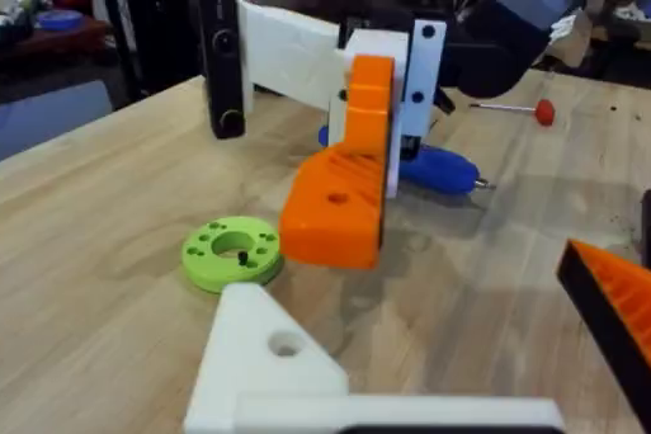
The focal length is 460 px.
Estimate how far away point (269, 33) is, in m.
0.329
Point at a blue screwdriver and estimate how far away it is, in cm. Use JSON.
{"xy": [438, 168], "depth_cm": 50.6}
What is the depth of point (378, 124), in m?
0.214
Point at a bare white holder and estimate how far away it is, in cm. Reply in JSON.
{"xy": [267, 369], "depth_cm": 11.2}
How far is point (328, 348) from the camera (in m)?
0.353
